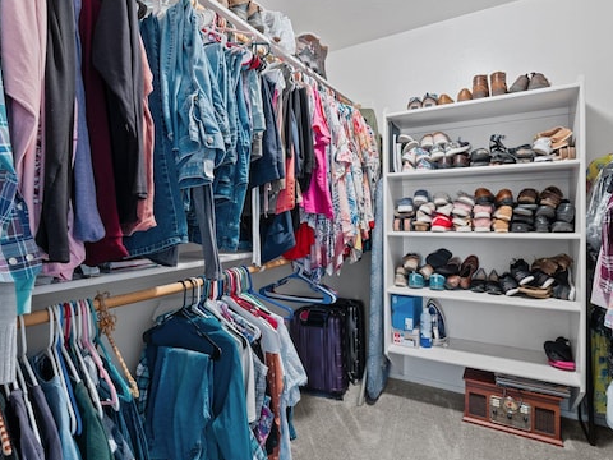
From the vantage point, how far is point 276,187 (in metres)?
1.29

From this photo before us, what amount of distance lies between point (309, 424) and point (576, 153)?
2.10 meters

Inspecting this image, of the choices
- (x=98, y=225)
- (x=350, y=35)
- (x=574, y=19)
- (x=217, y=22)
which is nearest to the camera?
(x=98, y=225)

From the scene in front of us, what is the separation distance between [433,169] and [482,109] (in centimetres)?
46

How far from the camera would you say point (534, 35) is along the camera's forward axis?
2195 mm

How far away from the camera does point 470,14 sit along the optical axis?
2.34 m

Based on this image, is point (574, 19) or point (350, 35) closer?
point (574, 19)

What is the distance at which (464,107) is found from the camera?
2096 mm

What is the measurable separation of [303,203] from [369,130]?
110cm

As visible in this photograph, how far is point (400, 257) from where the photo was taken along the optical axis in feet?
8.24

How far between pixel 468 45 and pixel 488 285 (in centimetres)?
162

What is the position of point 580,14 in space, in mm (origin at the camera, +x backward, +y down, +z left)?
(-2074, -1294, -1641)

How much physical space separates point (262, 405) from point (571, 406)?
1.99 metres

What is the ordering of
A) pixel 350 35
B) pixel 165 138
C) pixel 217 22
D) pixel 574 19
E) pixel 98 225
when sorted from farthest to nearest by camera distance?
pixel 350 35
pixel 574 19
pixel 217 22
pixel 165 138
pixel 98 225

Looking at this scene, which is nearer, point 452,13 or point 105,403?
point 105,403

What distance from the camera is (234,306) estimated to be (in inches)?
53.0

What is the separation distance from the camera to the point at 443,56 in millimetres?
2424

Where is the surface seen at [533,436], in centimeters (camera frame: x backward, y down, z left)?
(-193, 111, -122)

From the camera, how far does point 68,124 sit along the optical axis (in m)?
0.61

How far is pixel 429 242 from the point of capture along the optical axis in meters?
2.49

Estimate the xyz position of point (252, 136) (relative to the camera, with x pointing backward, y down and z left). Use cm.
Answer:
(-111, -31, 18)

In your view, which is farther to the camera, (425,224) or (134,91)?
(425,224)

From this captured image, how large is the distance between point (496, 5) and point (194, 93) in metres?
2.36
